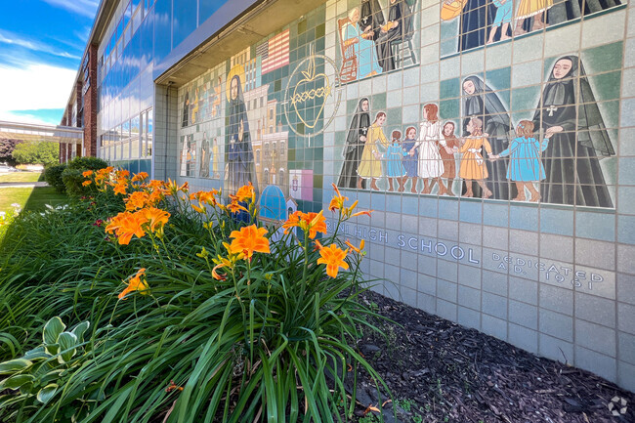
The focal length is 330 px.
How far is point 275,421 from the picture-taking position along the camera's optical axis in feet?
3.50

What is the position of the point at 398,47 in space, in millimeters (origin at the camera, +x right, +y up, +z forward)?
(709, 1444, 2932)

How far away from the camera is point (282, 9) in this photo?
398 centimetres

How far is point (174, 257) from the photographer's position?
8.52 ft

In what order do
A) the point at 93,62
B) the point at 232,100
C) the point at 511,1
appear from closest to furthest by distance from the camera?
the point at 511,1 → the point at 232,100 → the point at 93,62

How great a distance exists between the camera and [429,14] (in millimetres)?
2682

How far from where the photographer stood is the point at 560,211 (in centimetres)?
201

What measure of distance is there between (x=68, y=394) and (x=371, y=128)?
2821 mm

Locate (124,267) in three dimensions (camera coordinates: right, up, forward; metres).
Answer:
(-1.46, -0.42, 2.53)

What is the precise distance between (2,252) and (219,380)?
3242 millimetres

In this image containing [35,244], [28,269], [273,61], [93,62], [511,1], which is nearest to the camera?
[511,1]

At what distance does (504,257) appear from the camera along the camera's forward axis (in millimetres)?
2275

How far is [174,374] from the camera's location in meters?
1.35

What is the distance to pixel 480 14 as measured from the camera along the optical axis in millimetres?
2365

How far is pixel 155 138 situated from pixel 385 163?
652 cm

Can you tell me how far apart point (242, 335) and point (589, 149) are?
6.90ft

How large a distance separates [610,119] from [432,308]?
170cm

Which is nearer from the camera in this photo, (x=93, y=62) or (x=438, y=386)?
(x=438, y=386)

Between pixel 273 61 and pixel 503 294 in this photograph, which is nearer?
pixel 503 294

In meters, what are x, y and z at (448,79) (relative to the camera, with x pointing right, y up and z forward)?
(1.01, 1.02, 2.56)

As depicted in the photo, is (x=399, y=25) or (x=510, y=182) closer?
(x=510, y=182)

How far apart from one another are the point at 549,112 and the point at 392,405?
1902 mm

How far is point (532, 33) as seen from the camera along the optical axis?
211 cm
